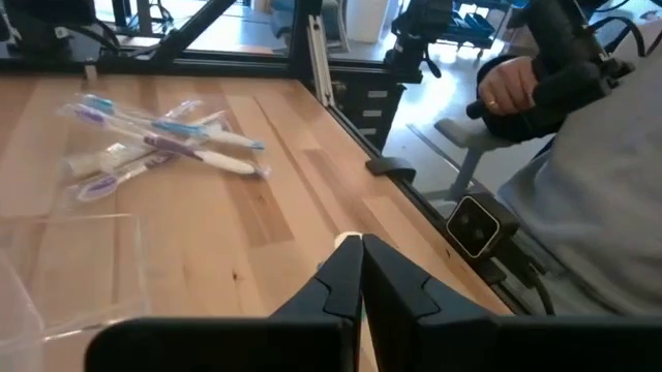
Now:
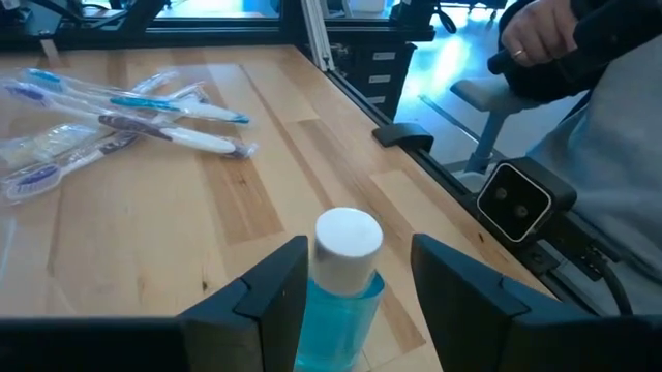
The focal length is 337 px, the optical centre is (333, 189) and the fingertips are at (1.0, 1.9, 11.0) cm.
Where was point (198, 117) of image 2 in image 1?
[222, 142]
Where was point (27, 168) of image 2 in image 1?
[93, 177]
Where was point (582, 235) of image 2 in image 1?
[521, 253]
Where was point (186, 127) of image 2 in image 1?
[214, 150]
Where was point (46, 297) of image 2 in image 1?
[113, 277]
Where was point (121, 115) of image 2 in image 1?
[161, 137]
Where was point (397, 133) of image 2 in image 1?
[386, 166]
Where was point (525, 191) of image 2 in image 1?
[482, 218]
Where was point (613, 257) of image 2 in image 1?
[542, 271]
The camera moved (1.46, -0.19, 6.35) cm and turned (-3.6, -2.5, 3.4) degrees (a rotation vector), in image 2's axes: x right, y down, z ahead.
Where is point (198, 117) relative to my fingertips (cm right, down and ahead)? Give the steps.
Match in image 1: (222, 142)
Lens distortion: small
Corrected for the turn = (222, 142) rotated by (3.6, 2.5, -3.4) degrees = (234, 127)
Disparity in x = 234 − 198 = 36 px
Pixels from centre = 234 − 333 = -99 px
Depth = (focal length × move right − pixels from centre × move ahead) ÷ disparity = (337 × 1.46 − (-99) × 6.35) ÷ 36 = (492.02 − (-628.65)) ÷ 36 = 1120.67 ÷ 36 = 31.1 cm
Right of the camera ≈ -12.6 cm
Down from the camera ≈ -6.7 cm
From the fingertips = (right, down, depth) − fingertips = (-12.6, -6.7, 31.1) − (1.0, 1.9, 11.0) = (-13.6, -8.6, 20.1) cm
Is that point where the fingertips would close? no
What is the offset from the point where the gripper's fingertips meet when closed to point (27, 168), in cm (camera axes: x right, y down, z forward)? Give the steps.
Match in image 1: (93, 177)
Lens distortion: small
Corrected for the turn = (93, 177) rotated by (3.6, 2.5, -3.4) degrees = (113, 170)
Disparity in x = 113 − 27 = 86 px
Pixels from centre = 113 − 333 = -220 px
Depth = (focal length × move right − pixels from centre × move ahead) ÷ disparity = (337 × 1.46 − (-220) × 6.35) ÷ 86 = (492.02 − (-1397)) ÷ 86 = 1889.02 ÷ 86 = 22.0 cm
Right of the camera ≈ -20.3 cm
Down from the camera ≈ -1.4 cm
From the fingertips = (right, down, depth) − fingertips = (-20.3, -1.4, 22.0) − (1.0, 1.9, 11.0) = (-21.3, -3.3, 11.0) cm
Is that point where the fingertips would close? no
